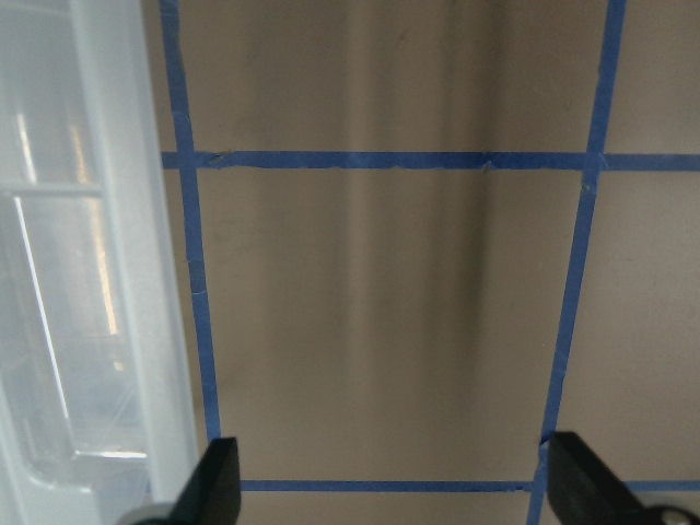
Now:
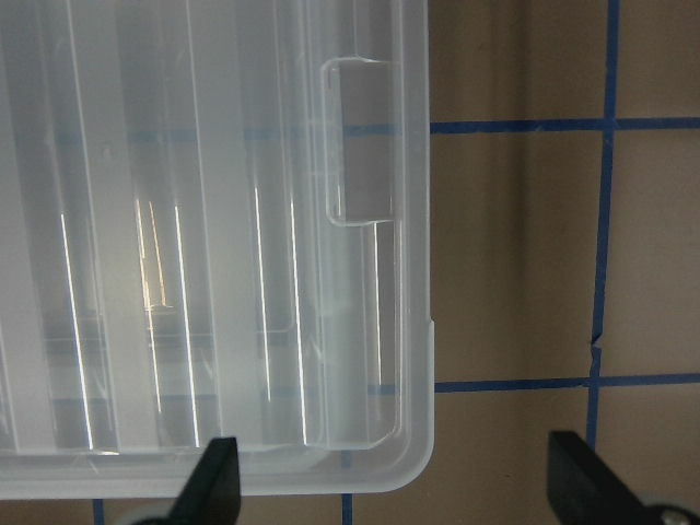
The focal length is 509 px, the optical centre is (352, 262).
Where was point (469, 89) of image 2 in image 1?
[385, 102]
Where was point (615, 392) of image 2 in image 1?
hidden
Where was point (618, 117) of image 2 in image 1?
[608, 152]
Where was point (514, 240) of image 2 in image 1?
[444, 315]
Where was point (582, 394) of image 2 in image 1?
[521, 500]
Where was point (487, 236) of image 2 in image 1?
[406, 310]
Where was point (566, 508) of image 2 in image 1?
on the gripper
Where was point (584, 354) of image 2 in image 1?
[529, 456]
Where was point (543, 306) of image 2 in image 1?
[478, 399]
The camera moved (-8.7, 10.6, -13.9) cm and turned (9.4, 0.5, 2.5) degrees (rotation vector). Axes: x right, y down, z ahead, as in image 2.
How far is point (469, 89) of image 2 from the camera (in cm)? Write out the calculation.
Match in image 1: (385, 102)
Lens distortion: small
Corrected for the turn = (385, 102) rotated by (-9.4, -0.5, -2.5) degrees = (374, 189)
Disparity in y = 189 - 89 = 100 px
Pixels from centre = 189 - 262 = -73 px
Depth = (focal length · move down - pixels from centre · move ahead) / disparity = (509 · 10.6 - (-73) · (-13.9)) / 100 = (5395.4 - 1014.7) / 100 = 4380.7 / 100 = 43.8 cm
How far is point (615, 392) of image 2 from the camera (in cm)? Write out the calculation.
Match in image 1: hidden, so can't triangulate
Depth by eye ≈ 48.9 cm
